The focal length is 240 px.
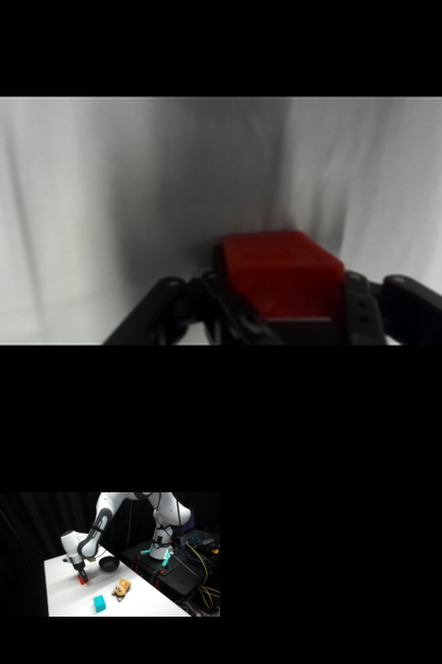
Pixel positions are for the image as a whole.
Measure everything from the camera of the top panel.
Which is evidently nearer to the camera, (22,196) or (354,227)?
(22,196)

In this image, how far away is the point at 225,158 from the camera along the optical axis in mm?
141

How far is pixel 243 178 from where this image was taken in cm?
14.5

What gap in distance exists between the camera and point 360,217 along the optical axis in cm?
15.9

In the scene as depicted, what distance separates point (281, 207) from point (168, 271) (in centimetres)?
8.4

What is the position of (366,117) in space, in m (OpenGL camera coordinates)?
(0.086, 0.063, -0.142)

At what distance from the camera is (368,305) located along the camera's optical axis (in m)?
0.087

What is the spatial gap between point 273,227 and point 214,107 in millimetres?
80

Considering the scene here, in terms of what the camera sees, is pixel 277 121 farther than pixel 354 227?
No

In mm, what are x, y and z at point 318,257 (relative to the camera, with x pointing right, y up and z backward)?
(45, -16, -112)

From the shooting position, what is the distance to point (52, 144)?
0.428ft

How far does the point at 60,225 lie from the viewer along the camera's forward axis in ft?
0.468

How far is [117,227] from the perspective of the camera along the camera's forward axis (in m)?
0.146

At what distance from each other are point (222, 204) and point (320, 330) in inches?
3.48

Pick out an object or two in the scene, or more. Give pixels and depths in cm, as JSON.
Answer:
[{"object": "red cube", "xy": [281, 271], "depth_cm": 10.4}]

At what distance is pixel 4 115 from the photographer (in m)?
0.125

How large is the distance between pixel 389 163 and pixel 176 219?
139 mm
